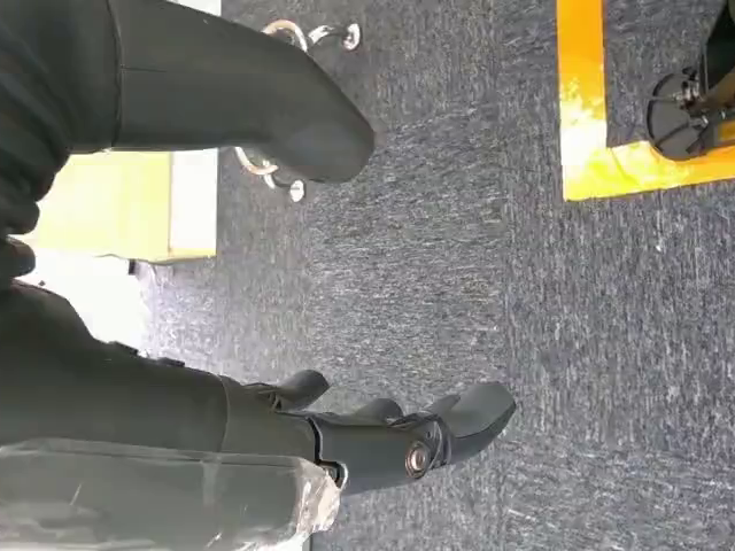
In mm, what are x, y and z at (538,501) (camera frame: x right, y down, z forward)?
(221, 293, 634)

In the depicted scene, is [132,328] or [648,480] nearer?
[648,480]

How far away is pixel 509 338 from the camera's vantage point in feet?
2.20

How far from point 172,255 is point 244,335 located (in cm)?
34.9

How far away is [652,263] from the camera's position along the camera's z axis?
0.54 m

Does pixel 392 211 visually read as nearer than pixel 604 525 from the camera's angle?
No

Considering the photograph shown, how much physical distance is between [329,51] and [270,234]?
15.62 inches

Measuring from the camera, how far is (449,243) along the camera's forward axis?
2.447ft

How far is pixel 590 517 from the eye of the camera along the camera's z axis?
0.59m

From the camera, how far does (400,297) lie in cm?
81.6

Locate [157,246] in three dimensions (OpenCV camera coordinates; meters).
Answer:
(-0.550, -0.077, 1.318)

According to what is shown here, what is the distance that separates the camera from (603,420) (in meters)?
0.58

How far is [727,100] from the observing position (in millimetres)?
429

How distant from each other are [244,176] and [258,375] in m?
0.47

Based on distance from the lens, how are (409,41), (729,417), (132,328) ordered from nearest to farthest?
(729,417) → (409,41) → (132,328)

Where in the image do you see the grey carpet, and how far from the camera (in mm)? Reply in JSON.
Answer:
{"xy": [636, 346], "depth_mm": 553}

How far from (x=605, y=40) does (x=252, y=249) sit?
32.50 inches

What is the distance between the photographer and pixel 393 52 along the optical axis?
83.5 cm
